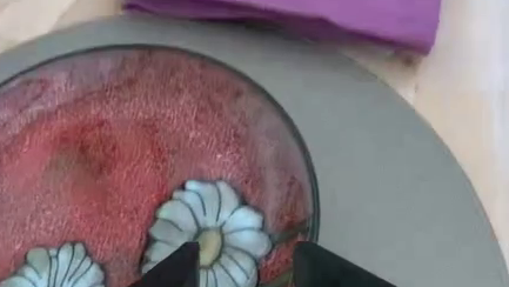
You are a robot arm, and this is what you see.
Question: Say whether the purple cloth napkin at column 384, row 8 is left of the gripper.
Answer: no

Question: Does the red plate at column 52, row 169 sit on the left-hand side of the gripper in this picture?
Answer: yes

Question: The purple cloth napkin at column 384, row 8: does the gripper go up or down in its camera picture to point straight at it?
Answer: up

